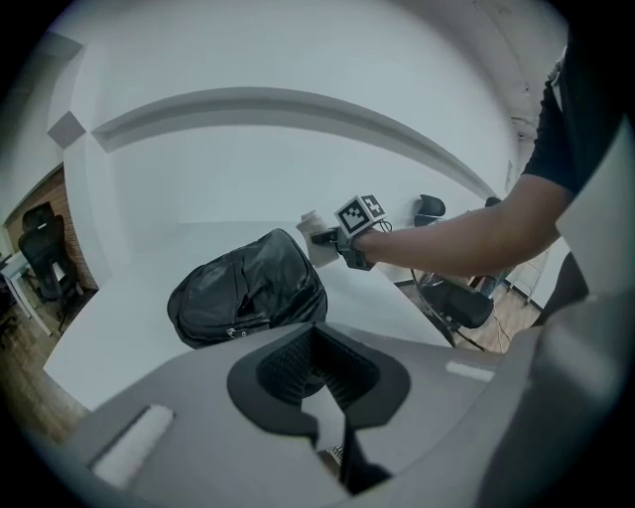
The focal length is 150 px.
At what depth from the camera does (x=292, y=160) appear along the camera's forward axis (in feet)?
2.674

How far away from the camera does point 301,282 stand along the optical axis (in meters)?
0.224

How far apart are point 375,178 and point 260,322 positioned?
114.4 centimetres

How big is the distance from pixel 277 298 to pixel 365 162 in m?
1.062

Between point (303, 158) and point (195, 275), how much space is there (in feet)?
2.769

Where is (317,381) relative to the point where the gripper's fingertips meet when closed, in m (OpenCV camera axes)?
(-0.004, 0.134, 0.069)

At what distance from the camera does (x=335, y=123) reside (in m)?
0.762

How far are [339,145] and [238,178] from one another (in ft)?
2.161

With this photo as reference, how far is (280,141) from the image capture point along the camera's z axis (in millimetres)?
746

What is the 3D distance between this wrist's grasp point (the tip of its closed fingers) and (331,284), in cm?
32.7

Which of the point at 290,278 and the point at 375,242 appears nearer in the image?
the point at 290,278

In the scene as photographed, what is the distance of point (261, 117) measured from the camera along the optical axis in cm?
65.3

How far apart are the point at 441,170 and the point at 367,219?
155.1 cm

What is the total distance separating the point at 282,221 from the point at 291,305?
0.806m

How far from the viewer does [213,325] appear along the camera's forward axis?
0.660 ft

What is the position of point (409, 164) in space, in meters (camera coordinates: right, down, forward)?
(0.758, -0.713, 0.991)

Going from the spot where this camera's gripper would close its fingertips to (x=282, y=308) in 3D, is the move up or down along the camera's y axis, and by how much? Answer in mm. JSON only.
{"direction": "down", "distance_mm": 32}

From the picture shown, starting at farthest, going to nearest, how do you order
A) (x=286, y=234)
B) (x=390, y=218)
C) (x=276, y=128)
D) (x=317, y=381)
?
1. (x=390, y=218)
2. (x=276, y=128)
3. (x=286, y=234)
4. (x=317, y=381)

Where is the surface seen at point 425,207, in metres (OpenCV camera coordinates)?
(0.941, -0.384, 1.090)

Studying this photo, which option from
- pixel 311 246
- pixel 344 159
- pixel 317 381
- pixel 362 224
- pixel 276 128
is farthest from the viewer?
pixel 344 159

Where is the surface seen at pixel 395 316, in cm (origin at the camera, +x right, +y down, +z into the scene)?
(20.3, 16.1, 33.8)

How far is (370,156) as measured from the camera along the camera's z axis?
906 mm

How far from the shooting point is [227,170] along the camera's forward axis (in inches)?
29.18

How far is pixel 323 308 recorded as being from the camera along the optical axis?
0.234 metres

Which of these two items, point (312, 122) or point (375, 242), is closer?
point (375, 242)

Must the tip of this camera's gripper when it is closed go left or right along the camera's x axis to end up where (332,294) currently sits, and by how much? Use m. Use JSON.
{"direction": "right", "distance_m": 0.040}
